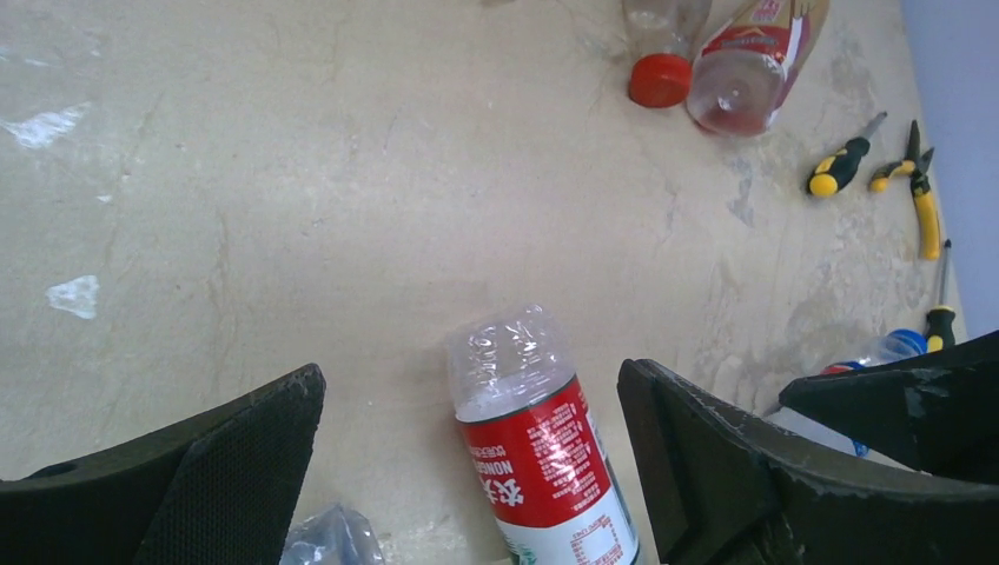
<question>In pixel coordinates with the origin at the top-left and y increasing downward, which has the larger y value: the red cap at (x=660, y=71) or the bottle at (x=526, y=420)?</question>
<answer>the bottle</answer>
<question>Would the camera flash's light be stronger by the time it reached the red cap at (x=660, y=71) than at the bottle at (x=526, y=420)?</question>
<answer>no</answer>
